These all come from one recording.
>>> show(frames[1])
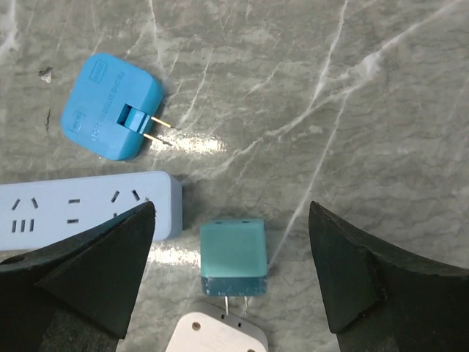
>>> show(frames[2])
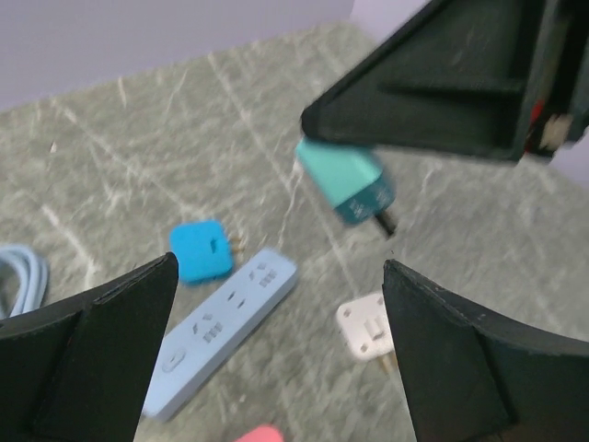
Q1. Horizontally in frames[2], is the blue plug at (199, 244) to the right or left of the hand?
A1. left

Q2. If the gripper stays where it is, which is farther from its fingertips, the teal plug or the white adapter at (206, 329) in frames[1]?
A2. white adapter

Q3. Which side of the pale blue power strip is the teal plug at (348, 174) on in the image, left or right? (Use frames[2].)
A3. right

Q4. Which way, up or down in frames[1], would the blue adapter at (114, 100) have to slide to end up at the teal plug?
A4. down

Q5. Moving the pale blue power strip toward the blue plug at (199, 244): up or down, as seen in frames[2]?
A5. up

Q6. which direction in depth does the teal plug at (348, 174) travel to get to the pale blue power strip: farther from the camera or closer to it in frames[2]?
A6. farther

